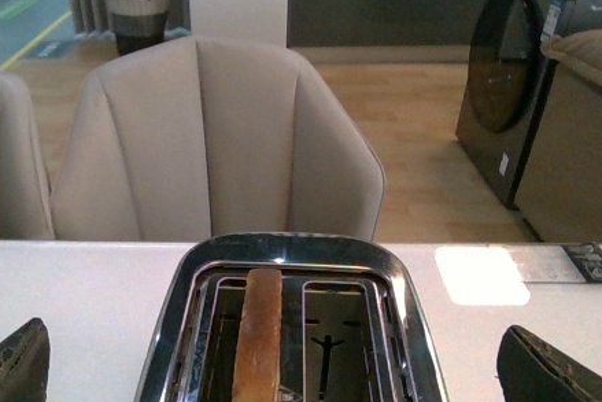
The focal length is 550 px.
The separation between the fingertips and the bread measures 6 inches.
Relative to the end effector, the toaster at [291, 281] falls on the right.
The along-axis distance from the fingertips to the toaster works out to 8 inches.
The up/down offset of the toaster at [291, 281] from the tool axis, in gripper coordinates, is 5 inches down.
